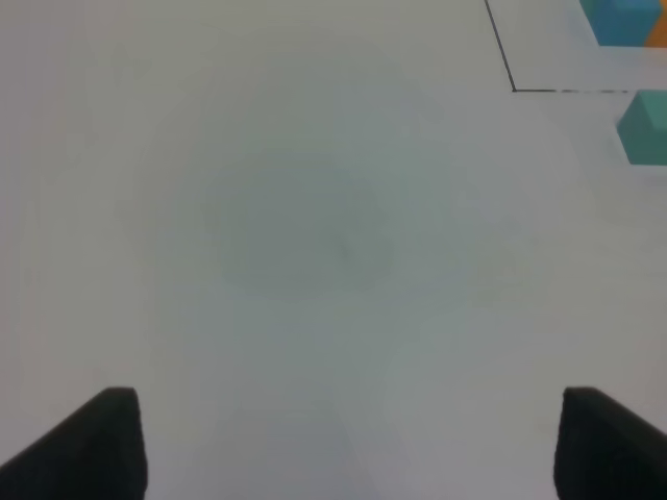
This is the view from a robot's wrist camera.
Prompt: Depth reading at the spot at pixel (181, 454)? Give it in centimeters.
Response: 33.6 centimeters.

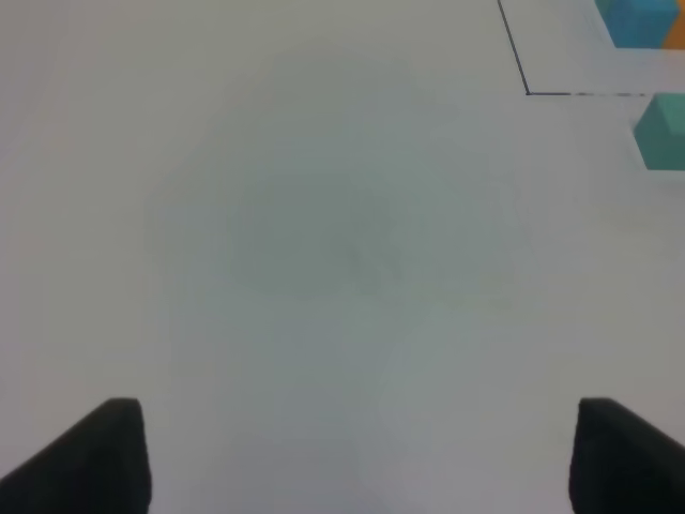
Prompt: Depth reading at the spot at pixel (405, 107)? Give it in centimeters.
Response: 50.4 centimeters.

